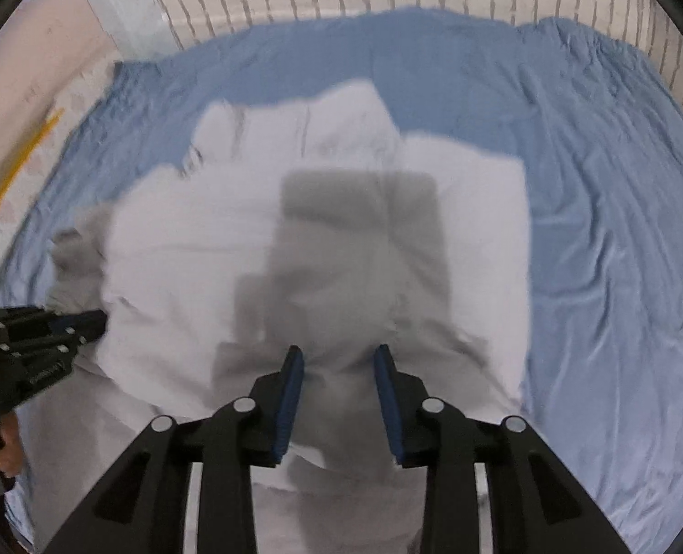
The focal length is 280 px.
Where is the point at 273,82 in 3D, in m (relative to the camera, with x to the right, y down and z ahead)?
(-0.126, -0.368, 0.433)

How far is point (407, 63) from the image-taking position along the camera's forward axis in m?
0.400

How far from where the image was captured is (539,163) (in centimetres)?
25.6

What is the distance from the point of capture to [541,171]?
251mm

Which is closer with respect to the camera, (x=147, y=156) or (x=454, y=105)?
(x=454, y=105)

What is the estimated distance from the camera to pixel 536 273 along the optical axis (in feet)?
0.669

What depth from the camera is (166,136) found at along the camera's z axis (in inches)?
16.71

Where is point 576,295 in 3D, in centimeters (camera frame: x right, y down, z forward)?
(21.5, 1.5, 19.3)

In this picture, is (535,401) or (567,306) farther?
(567,306)

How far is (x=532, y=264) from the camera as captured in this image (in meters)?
0.208

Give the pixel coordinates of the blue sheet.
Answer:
[611,207]

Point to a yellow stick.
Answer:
[21,162]

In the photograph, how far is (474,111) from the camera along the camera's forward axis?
30.9 cm

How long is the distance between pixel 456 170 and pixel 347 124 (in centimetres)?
10.4

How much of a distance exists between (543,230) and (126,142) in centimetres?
81.8

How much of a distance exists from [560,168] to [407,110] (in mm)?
212

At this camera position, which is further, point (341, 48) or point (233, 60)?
point (233, 60)

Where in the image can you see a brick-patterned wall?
(382,2)

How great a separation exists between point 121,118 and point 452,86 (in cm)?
94.5

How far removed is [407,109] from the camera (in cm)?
32.4
